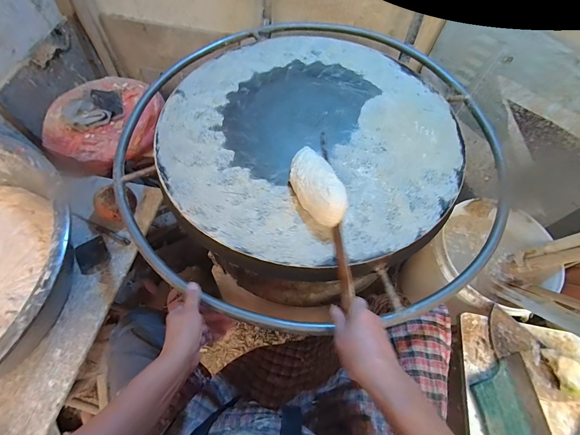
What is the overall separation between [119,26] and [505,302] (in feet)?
4.825

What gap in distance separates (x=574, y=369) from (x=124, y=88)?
1.228 metres

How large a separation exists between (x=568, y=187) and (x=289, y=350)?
0.838 metres

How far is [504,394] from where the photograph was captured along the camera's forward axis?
1.791ft

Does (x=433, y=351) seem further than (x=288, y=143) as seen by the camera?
No

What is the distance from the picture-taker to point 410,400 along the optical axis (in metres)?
0.307

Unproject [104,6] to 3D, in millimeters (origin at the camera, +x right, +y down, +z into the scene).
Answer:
(-637, -725, 1015)

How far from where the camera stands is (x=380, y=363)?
340 mm

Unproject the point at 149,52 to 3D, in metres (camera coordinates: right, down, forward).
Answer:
(-0.534, -0.628, 1.125)

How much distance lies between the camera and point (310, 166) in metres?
0.527

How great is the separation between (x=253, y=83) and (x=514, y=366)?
0.805m

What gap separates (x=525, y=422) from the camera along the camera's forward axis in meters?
0.531

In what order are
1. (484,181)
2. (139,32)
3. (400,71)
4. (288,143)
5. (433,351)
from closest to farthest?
(433,351) → (288,143) → (400,71) → (484,181) → (139,32)

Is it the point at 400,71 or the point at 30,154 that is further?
the point at 400,71

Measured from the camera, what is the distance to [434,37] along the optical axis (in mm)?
901

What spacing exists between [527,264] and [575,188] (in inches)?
9.06

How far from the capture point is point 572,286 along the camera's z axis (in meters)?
1.091

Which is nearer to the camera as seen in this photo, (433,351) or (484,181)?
(433,351)

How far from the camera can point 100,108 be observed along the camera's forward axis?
78.5 cm

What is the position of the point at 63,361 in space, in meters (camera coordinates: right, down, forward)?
(-0.448, 0.285, 0.585)

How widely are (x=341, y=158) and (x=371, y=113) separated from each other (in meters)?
0.152

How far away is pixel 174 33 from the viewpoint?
107.0 cm

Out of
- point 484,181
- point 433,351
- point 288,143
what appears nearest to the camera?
point 433,351
